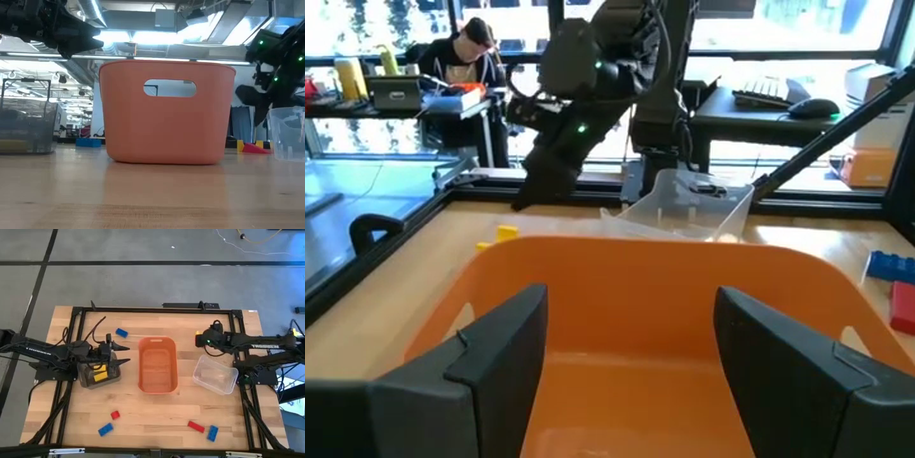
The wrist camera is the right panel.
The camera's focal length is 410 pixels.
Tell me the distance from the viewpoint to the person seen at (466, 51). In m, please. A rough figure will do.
2.16 m
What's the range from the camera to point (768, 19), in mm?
3173 mm
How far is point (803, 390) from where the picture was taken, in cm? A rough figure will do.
7 cm
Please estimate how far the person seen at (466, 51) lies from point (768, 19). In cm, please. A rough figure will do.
230 cm
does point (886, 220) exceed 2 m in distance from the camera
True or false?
false
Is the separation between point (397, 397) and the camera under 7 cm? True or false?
true
